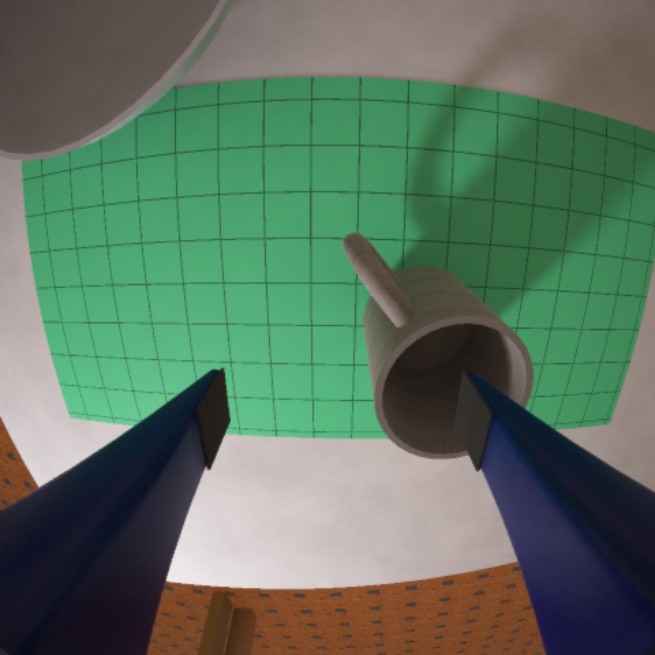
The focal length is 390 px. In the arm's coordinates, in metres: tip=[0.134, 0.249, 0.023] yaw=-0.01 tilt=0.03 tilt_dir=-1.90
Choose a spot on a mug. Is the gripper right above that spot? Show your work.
Mug: pixel (434, 355)
Where the gripper would land: (342, 289)
Gap right in the picture: about 0.055 m
Gap up in the picture: about -0.038 m
Picture right, in the arm's axes = (cos(yaw), sin(yaw)) = (cos(-0.01), sin(-0.01)) = (1.000, -0.010)
Picture up, in the arm's axes = (-sin(yaw), cos(yaw)) = (0.010, 1.000)
Move = gap right * picture right + gap up * picture up = 0.055 * (1.000, -0.010) + (-0.038) * (0.010, 1.000) = (0.055, -0.039) m
Target = tip + move = (0.134, 0.249) + (0.055, -0.039) = (0.189, 0.210) m
Length of the move = sqrt(0.055^2 + (-0.039)^2) = 0.067 m
Lined up (within 0.02 m)? 0.067 >= 0.02, so no
